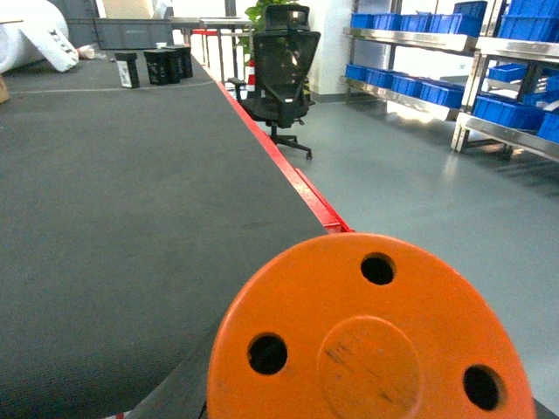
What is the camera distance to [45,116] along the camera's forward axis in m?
1.049

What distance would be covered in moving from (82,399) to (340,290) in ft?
1.184

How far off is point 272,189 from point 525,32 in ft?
8.503

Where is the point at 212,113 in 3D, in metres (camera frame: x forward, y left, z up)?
(1.104, 0.229, 0.331)

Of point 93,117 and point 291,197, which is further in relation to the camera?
point 93,117

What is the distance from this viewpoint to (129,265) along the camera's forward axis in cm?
45.3

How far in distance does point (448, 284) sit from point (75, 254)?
1.665 ft

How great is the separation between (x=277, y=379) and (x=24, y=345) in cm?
39.0

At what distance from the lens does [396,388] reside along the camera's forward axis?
6.5 cm

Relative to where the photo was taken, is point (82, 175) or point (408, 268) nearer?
point (408, 268)

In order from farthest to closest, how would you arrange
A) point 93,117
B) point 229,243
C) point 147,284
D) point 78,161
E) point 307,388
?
point 93,117
point 78,161
point 229,243
point 147,284
point 307,388

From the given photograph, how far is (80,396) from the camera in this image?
32.9 cm

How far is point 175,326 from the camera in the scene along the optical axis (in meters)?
0.372

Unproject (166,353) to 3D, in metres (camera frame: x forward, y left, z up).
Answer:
(0.355, 0.120, -0.138)

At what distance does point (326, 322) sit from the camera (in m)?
0.073

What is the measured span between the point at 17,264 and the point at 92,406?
0.230 meters

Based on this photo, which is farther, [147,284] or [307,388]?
[147,284]

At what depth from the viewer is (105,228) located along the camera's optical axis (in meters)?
0.527

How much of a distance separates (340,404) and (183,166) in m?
0.731

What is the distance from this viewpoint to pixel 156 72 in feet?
4.835

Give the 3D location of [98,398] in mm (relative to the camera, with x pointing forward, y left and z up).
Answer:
(336, 180, -174)

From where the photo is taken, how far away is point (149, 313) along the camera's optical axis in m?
0.384

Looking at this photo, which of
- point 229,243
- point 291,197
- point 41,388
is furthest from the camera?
point 291,197
